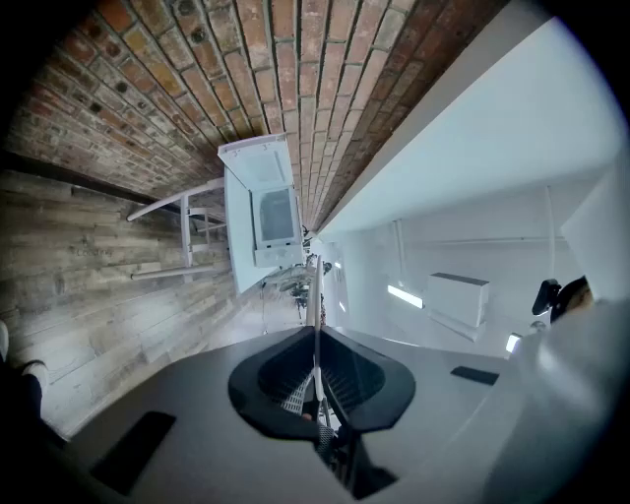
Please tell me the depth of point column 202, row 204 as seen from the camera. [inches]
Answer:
roughly 37.8 in
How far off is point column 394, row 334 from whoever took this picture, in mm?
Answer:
roughly 3056 mm
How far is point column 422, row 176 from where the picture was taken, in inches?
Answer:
roughly 27.7 in
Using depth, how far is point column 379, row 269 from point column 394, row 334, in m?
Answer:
roughly 1.630 m
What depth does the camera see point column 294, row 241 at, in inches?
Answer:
roughly 30.4 in
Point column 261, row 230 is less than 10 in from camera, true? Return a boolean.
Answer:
false
